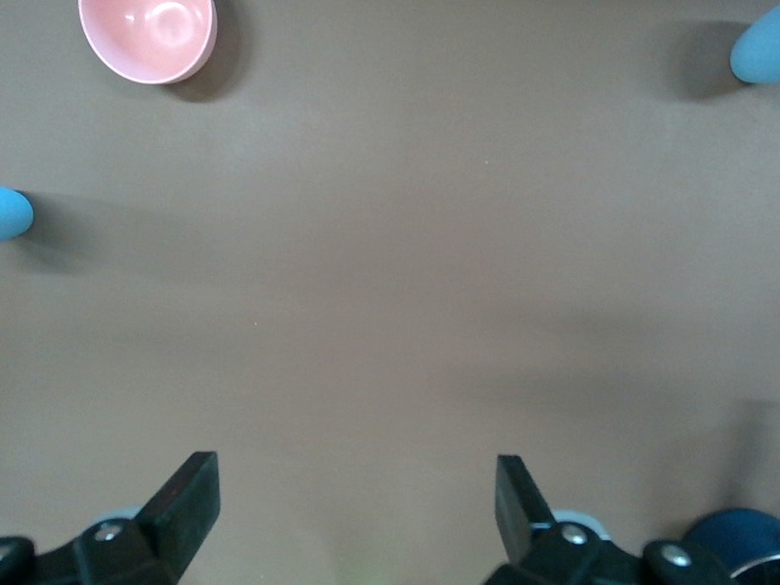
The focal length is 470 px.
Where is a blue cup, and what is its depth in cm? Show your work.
Pixel: (15, 206)
Edges: (16, 191), (16, 235)
Apparent size = 235 − 191 = 44 px
Physical size ≈ 5.2 cm
Depth = focal length × physical size / apparent size = 470 × 5.2 / 44 = 55.5 cm
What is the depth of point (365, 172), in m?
0.54
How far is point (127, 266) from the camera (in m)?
0.58
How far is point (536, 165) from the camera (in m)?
0.52
